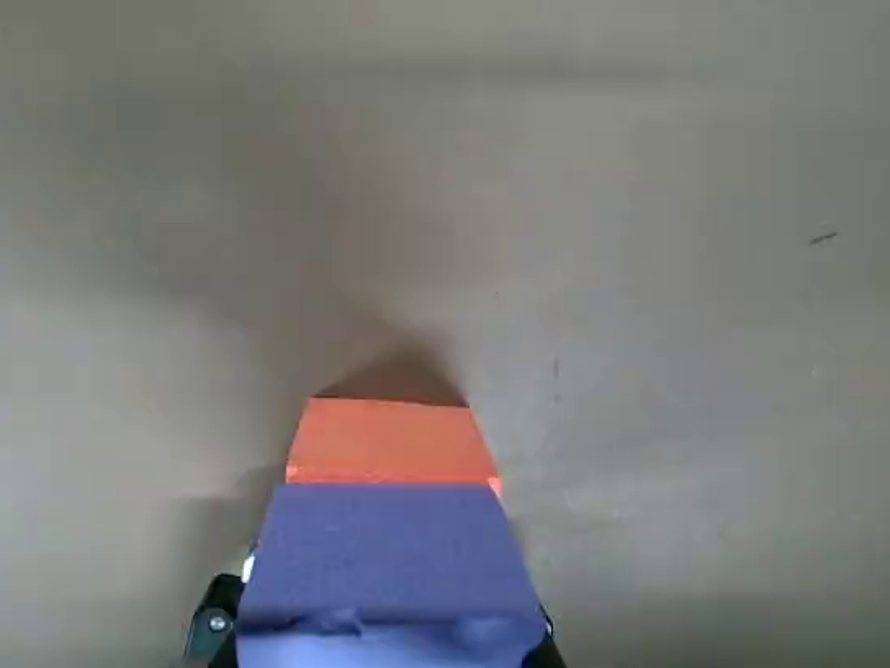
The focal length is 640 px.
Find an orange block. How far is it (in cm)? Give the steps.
Pixel: (352, 441)
Edge pixels: (295, 438), (486, 450)
Size in the image = sqrt((486 - 295)**2 + (450 - 438)**2) = 191 px
Actual size ~ 5.9 cm
Depth = focal length * actual size / size in the image = 640 * 5.9 / 191 = 19.8 cm
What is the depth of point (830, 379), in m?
0.241
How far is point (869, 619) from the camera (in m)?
0.278
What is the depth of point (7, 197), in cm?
20.3
